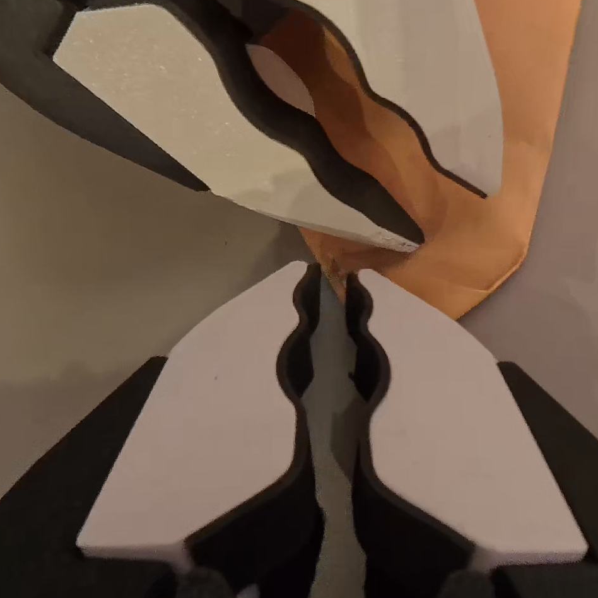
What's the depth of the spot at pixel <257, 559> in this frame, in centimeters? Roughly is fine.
7
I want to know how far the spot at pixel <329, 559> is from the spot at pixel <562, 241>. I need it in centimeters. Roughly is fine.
10
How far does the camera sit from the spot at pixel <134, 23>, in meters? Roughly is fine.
0.10
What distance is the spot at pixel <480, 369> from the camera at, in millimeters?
89
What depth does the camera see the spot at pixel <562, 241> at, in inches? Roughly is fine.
5
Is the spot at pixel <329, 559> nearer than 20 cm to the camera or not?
Yes.
